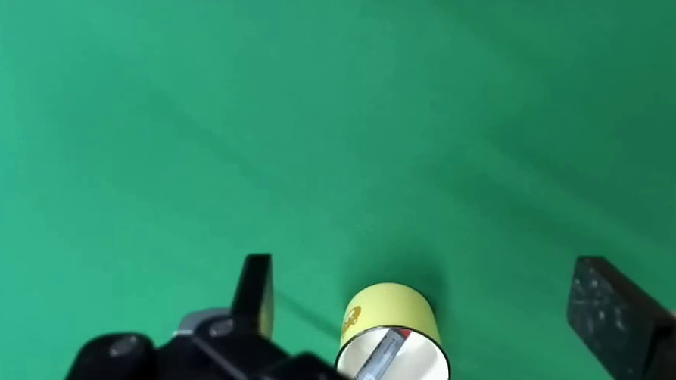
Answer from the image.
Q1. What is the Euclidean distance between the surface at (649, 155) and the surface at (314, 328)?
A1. 335 mm.

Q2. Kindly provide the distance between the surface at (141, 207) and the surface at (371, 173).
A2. 216 mm.

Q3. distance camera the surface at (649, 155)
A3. 470 mm.

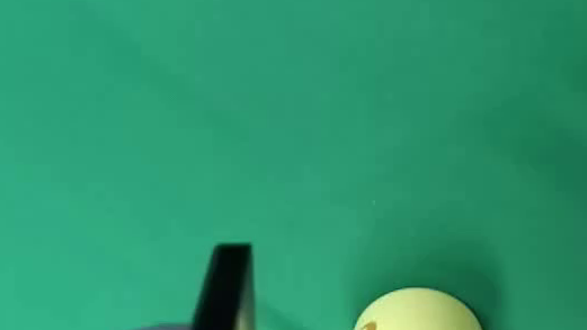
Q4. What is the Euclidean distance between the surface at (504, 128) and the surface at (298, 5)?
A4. 139 mm.

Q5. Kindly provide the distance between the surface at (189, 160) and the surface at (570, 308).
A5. 256 mm.

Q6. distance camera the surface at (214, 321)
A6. 127 mm.

